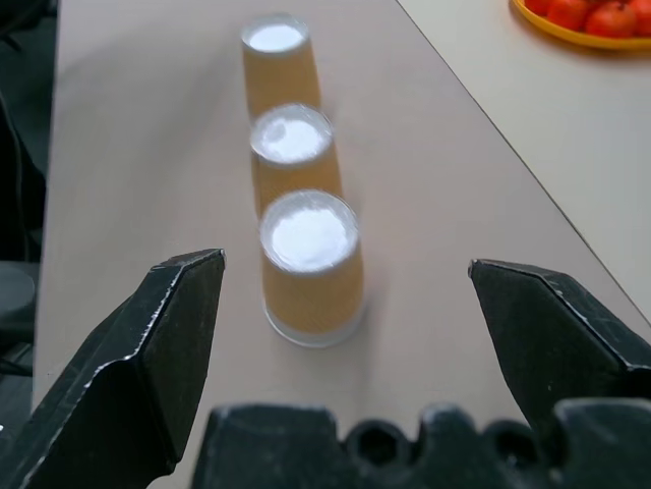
the table at pixel (x=153, y=122) distance from lens: 383 mm
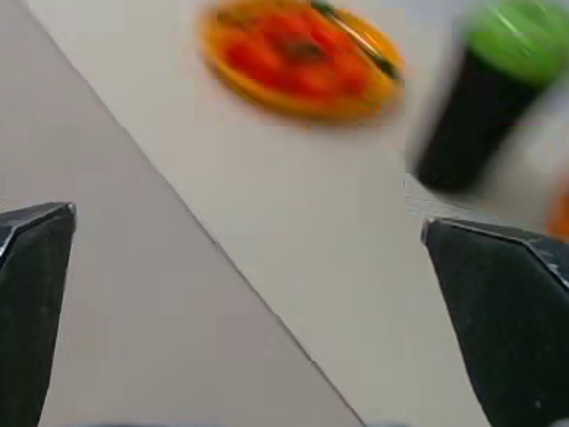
the spot at pixel (x=443, y=234) distance from lens: 102 mm
